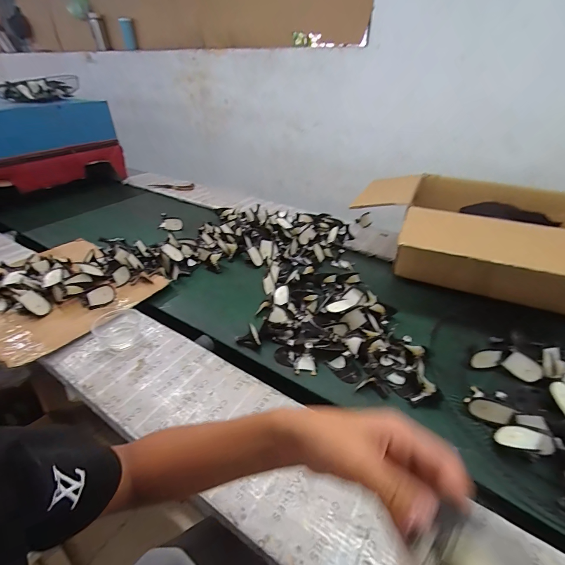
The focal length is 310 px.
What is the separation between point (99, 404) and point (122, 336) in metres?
0.15

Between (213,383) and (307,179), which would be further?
(307,179)

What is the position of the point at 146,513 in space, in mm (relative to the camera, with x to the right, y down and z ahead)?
(-461, 783, 1046)

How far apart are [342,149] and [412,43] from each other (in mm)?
583

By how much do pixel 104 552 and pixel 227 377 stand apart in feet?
3.04

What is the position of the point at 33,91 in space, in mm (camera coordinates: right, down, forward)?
(-1098, -843, 1359)

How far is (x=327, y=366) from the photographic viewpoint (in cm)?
62.6

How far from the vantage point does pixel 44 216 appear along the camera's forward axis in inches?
49.56

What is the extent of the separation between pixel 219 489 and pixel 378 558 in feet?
0.71

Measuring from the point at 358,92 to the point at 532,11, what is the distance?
77.1cm

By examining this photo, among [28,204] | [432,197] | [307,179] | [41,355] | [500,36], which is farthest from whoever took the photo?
[307,179]

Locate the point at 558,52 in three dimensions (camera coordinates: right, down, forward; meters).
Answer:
(1.239, -1.031, 1.385)

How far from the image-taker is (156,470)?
344 millimetres

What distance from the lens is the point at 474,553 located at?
0.609 feet

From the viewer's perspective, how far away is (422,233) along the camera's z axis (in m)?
0.66

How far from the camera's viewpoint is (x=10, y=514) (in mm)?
218

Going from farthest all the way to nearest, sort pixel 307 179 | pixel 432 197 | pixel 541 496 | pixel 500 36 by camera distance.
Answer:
pixel 307 179 → pixel 500 36 → pixel 432 197 → pixel 541 496

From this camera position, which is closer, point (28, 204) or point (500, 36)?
point (28, 204)

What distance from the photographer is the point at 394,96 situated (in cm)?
166.0

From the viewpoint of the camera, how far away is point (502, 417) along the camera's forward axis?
1.683 feet

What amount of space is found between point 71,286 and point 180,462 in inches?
23.08

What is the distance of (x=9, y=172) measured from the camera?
1176mm

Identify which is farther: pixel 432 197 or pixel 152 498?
pixel 432 197
